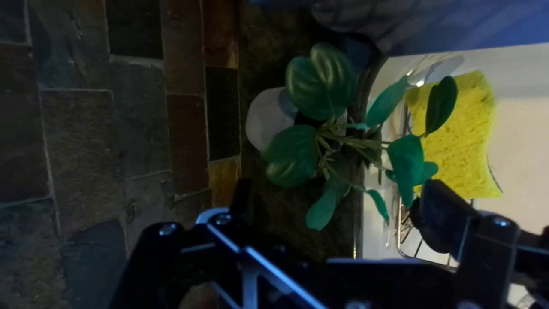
The side of the image the yellow sponge must move toward to reach the toy plant is the left.
In this photo, the way the yellow sponge must go, left or right, to reach the green leaf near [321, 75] is left.
In this shot, the vertical image direction of the green leaf with respect to the yellow sponge is up.
